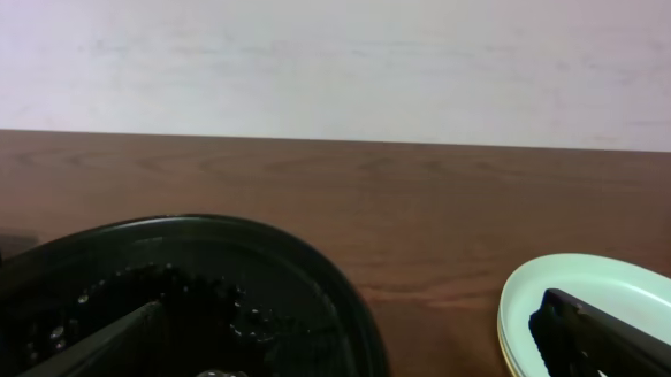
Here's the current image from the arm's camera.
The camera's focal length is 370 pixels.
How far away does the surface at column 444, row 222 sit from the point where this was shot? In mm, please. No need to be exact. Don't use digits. Four hundred thirteen millimetres
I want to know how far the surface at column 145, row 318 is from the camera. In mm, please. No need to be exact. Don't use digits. Eighty-three millimetres
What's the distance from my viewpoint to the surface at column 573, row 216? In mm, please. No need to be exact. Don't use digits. Four hundred twenty millimetres
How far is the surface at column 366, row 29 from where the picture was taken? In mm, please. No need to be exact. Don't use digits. Five hundred thirty millimetres
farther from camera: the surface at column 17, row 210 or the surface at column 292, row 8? The surface at column 292, row 8
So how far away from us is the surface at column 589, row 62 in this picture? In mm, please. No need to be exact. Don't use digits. Five hundred thirty-two millimetres
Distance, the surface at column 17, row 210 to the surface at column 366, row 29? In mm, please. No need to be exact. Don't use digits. Four hundred ninety-three millimetres
